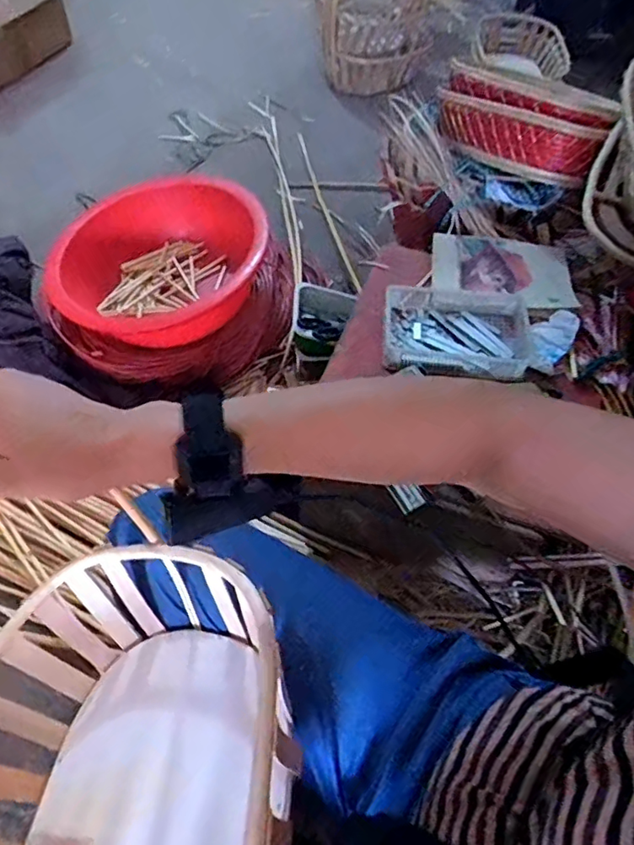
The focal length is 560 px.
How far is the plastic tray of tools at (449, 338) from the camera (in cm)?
96.8
